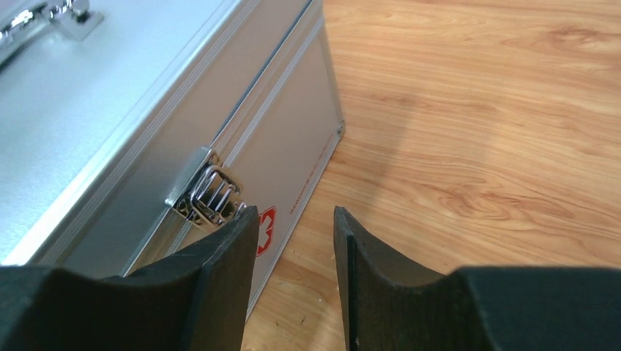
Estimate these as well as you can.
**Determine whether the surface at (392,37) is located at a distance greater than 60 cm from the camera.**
No.

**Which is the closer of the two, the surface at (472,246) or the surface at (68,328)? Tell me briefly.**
Closer: the surface at (68,328)

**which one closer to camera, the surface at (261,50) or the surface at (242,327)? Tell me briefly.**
That's the surface at (242,327).

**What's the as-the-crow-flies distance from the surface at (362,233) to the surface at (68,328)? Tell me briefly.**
Estimated: 8.5 cm.

